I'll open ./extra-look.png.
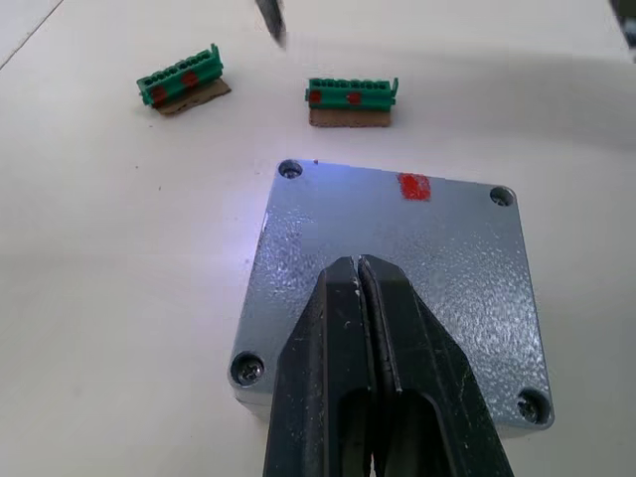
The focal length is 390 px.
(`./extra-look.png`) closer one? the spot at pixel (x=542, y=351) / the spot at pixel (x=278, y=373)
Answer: the spot at pixel (x=278, y=373)
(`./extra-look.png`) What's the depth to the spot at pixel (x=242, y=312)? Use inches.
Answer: approx. 3.9 inches
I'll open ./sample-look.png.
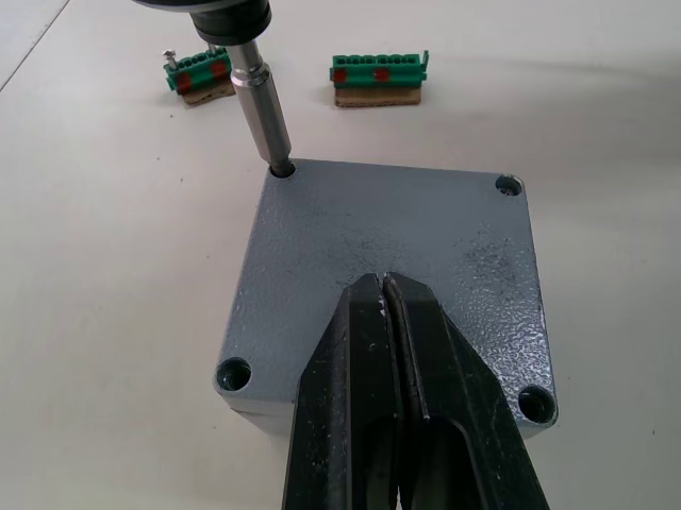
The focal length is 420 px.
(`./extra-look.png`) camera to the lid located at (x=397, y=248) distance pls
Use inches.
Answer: approx. 4.3 inches
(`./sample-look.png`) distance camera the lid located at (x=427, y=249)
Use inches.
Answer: approx. 4.5 inches
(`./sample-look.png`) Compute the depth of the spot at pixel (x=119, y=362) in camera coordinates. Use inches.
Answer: approx. 5.7 inches
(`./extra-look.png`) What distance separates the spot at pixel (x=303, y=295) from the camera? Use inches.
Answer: approx. 4.0 inches
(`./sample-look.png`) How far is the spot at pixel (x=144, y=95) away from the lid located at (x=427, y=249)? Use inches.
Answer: approx. 7.1 inches
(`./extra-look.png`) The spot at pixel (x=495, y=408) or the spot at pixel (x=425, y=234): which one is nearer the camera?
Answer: the spot at pixel (x=495, y=408)
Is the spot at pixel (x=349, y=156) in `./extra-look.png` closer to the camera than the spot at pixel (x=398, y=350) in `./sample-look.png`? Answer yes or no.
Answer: no
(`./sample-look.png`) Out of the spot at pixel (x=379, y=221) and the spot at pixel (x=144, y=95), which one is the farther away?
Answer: the spot at pixel (x=144, y=95)
